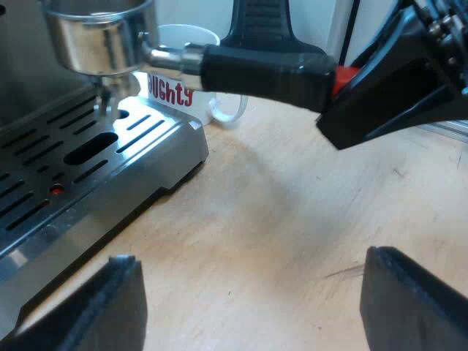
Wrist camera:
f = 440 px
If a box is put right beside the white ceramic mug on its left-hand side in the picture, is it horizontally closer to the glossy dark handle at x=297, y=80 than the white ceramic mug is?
no
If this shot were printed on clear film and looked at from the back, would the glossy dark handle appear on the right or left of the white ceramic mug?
left
